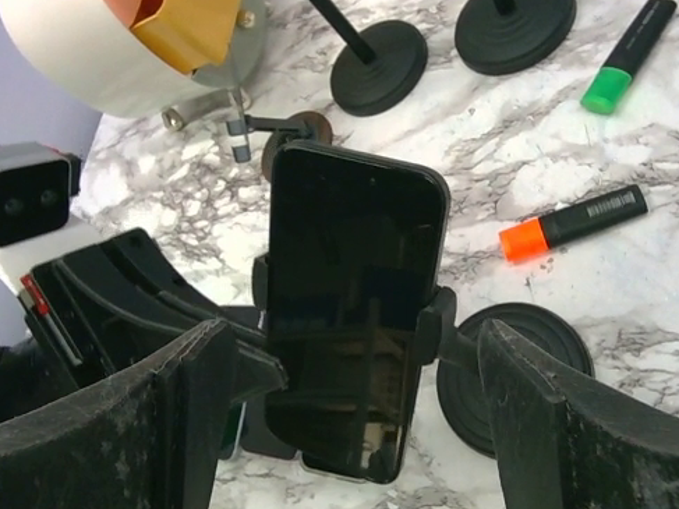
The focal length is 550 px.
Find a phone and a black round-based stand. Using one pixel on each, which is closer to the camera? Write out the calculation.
Phone: at (357, 233), depth: about 20.7 cm
Black round-based stand: at (365, 89), depth: about 55.9 cm
Comparison: 20.7 < 55.9
Closer: phone
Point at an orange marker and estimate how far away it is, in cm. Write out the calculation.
Location: (536, 236)
Opposite edges: (502, 249), (642, 196)
Size in pixels = sqrt((642 - 502)^2 + (249 - 196)^2) = 150 px
Real size: about 10.4 cm
Distance = focal length * real size / size in pixels = 550 * 10.4 / 150 = 38.1 cm
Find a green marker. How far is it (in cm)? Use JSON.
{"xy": [601, 98], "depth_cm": 42.4}
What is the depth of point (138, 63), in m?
0.57
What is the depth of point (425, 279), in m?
0.20
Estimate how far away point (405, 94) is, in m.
0.55
